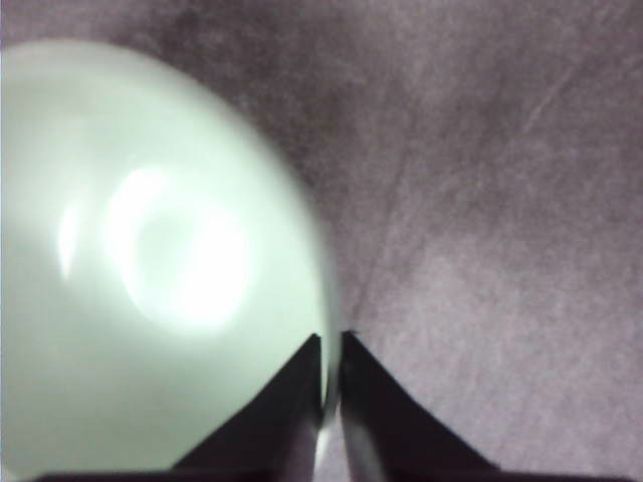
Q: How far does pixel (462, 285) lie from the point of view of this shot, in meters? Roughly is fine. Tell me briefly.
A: Along the camera's viewing axis, pixel (462, 285) is 0.15 m out.
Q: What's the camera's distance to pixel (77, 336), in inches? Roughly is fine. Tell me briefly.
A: The estimated depth of pixel (77, 336) from the camera is 6 in.
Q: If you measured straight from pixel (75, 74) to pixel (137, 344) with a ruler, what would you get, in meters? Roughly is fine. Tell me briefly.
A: The actual distance between pixel (75, 74) and pixel (137, 344) is close to 0.09 m.
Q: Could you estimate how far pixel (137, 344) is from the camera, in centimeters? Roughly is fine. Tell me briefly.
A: The z-distance from the camera to pixel (137, 344) is 17 cm.
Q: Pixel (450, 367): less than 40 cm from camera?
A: Yep.
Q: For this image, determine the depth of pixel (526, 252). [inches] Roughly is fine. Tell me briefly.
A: Pixel (526, 252) is at a depth of 6 in.
